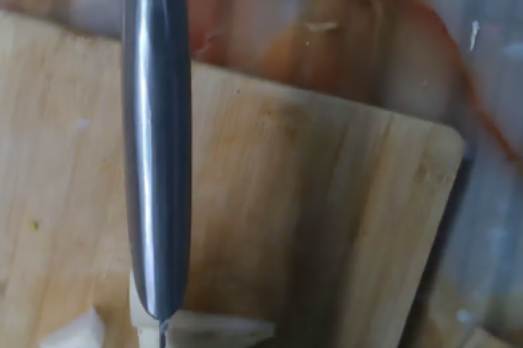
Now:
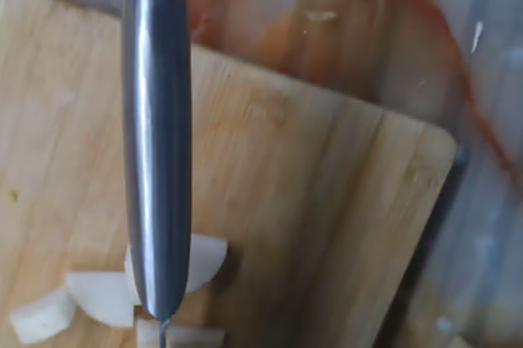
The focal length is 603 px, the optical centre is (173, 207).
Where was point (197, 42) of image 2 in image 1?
[203, 60]
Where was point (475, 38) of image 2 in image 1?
[472, 36]
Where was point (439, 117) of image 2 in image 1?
[443, 114]
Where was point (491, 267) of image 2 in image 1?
[506, 256]
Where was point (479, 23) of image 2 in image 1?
[475, 22]
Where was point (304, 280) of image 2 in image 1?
[326, 284]
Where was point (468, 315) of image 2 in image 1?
[487, 305]
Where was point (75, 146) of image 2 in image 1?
[92, 171]
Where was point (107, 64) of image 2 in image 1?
[118, 89]
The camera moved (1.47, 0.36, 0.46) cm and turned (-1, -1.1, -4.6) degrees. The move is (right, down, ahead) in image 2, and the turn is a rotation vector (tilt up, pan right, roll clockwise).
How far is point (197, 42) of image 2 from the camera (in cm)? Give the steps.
Match in image 1: (203, 60)
Lens distortion: small
Corrected for the turn = (203, 60) rotated by (1, 1.1, 4.6) degrees = (227, 52)
Parallax in x = 227 - 197 = 30 px
Pixels from centre = 227 - 173 = 54 px
Depth = (focal length * move right - pixels from centre * move ahead) / parallax = (603 * 1.47 - 54 * 0.46) / 30 = (886.41 - 24.84) / 30 = 861.57 / 30 = 28.7 cm
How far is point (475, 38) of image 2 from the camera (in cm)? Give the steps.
Match in image 1: (472, 36)
Lens distortion: small
Corrected for the turn = (472, 36) rotated by (1, 1.1, 4.6) degrees = (501, 48)
Parallax in x = 501 - 475 = 26 px
Pixels from centre = 501 - 173 = 328 px
Depth = (focal length * move right - pixels from centre * move ahead) / parallax = (603 * 1.47 - 328 * 0.46) / 26 = (886.41 - 150.88) / 26 = 735.53 / 26 = 28.3 cm
